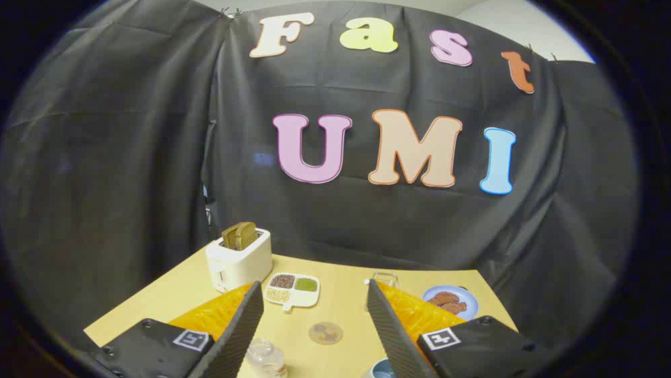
**Question:** Next: the spot at pixel [210, 340] or the round coaster, which is closer to the camera?
**Answer:** spot at pixel [210, 340]

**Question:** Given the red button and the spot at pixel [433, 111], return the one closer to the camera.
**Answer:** No red button in this image.

